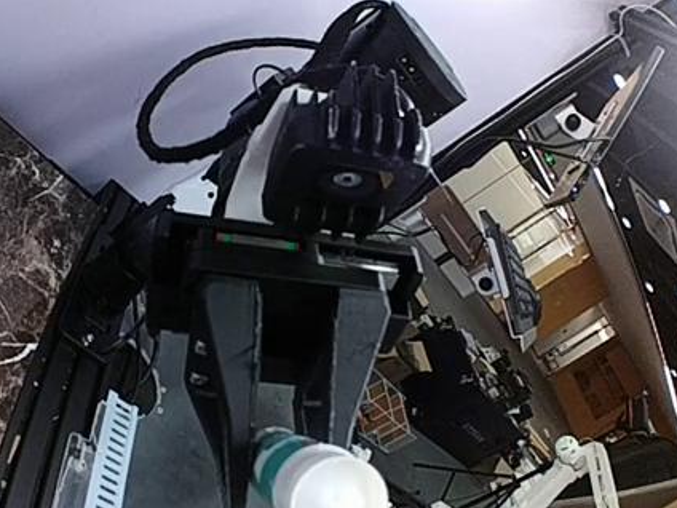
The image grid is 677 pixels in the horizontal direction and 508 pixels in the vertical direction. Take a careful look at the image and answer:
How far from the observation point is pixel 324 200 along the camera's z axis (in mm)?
151

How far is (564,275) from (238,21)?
5.653 m

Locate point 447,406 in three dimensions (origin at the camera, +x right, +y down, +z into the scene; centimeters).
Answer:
(72.9, 99.1, 346.7)

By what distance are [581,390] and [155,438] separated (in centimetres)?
582.6

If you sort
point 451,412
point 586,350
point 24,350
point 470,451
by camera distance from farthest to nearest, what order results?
point 586,350
point 470,451
point 451,412
point 24,350

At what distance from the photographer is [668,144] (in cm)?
416.0

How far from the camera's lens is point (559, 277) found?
222.12 inches

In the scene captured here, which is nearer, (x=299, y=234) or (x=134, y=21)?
(x=299, y=234)

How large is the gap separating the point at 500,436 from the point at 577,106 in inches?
134.73

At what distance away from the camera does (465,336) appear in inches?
147.78

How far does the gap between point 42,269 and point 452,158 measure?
55.8 cm

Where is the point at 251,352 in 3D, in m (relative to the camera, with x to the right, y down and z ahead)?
(-0.028, 0.031, 0.171)

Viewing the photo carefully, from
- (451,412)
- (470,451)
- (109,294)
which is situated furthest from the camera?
(470,451)

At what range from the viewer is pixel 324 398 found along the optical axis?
0.618 ft

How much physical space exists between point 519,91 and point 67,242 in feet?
2.056

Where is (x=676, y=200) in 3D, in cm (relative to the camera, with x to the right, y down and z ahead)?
(313.7, -52.0, 442.9)

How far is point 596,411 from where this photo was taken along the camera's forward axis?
5353 mm

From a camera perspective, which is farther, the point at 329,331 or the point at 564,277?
the point at 564,277

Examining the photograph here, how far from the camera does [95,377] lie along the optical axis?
499 mm

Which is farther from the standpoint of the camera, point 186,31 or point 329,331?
point 186,31

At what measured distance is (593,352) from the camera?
18.010ft

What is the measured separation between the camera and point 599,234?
5.555 meters

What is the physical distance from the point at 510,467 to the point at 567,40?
3.916 meters
